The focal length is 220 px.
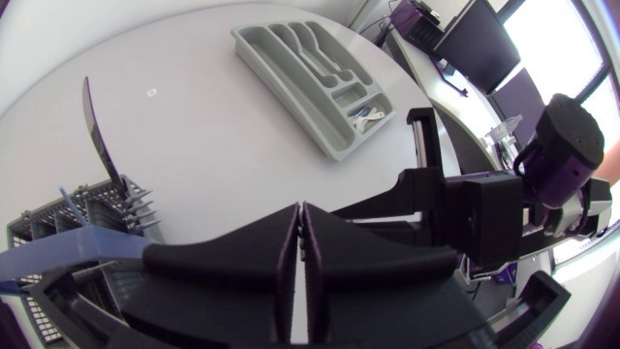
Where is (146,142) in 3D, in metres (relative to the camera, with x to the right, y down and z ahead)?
(-0.245, -0.024, 0.287)

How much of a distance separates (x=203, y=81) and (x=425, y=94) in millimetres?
827

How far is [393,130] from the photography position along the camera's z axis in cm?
53.9

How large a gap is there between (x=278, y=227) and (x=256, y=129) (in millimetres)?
323

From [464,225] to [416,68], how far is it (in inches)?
39.08

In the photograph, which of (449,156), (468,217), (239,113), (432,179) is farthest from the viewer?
(449,156)

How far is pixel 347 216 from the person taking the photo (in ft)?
0.496

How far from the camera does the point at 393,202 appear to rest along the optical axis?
0.445ft

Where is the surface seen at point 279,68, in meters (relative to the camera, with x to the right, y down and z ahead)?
(-0.048, -0.203, 0.467)

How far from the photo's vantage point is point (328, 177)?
390mm

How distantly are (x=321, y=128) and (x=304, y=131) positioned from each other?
3.8cm

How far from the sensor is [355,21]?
0.754 m

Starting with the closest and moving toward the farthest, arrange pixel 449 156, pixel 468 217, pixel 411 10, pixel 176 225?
1. pixel 468 217
2. pixel 176 225
3. pixel 449 156
4. pixel 411 10

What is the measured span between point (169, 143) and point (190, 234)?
5.71 inches

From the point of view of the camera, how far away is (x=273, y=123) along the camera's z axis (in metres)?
0.398

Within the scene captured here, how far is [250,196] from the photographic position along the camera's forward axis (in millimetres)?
321

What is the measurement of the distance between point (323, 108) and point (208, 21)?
1.298ft

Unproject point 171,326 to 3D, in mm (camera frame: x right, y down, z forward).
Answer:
(-23, 30, 25)

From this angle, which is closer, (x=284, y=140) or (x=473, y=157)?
(x=284, y=140)

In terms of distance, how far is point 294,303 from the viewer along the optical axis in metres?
0.268

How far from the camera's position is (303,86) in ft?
1.470

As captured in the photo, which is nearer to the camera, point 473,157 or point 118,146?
point 118,146

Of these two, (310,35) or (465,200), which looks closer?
(465,200)
